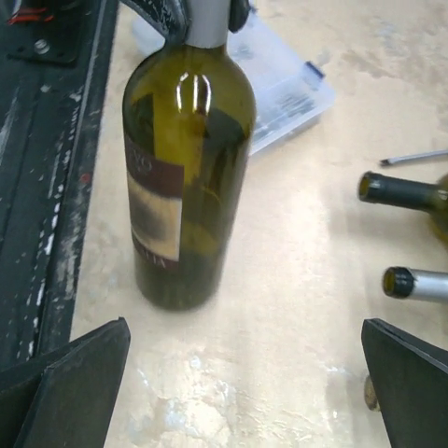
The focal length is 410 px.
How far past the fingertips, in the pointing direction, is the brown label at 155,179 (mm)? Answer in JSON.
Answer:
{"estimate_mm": 100}
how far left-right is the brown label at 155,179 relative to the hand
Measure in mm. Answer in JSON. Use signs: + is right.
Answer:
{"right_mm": -50}
